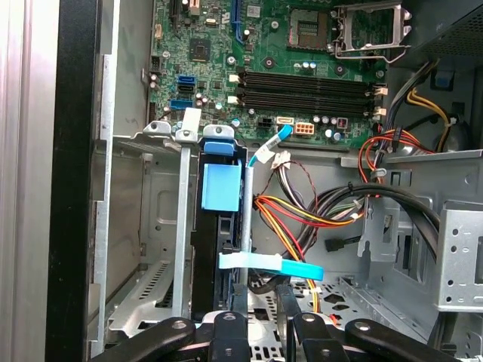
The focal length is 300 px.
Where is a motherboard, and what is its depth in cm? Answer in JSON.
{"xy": [250, 62], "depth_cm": 30.8}
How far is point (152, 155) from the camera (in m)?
0.319
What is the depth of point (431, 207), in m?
0.233
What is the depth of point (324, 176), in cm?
33.0
